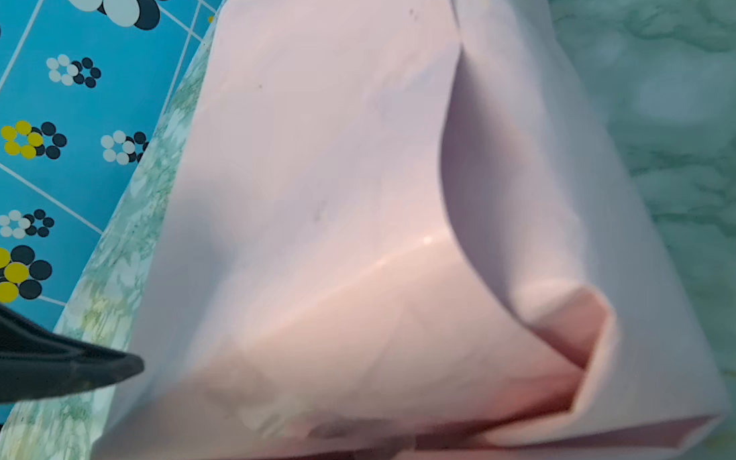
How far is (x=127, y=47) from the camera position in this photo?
64.5cm

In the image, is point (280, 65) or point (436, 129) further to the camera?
point (280, 65)

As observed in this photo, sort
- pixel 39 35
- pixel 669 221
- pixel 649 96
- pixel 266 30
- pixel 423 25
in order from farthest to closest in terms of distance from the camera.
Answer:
pixel 39 35 > pixel 266 30 > pixel 649 96 > pixel 669 221 > pixel 423 25

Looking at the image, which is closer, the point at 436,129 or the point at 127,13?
the point at 436,129

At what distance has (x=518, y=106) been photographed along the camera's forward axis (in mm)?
75

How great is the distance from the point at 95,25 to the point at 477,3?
27.38 inches

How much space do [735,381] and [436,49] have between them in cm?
9.3

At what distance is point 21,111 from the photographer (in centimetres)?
57.3

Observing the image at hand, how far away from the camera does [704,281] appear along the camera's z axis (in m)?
0.115

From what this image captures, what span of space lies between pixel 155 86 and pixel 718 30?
2.276ft

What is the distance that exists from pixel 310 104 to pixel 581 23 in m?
0.115

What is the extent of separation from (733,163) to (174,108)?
58.7cm

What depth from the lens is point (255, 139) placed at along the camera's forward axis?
5.78 inches

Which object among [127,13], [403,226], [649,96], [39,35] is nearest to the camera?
[403,226]

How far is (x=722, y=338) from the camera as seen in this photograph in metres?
0.108

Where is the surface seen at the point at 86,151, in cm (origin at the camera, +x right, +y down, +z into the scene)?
(-40.7, -10.5, 62.6)

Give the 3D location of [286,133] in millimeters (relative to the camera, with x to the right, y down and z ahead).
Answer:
(-23, -25, 129)

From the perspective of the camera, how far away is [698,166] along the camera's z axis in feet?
0.423

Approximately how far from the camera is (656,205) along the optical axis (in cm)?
13.1

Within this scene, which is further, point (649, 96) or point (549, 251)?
point (649, 96)

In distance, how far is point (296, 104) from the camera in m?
0.132

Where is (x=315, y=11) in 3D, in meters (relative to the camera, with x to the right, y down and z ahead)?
(-0.017, -0.066, 0.150)
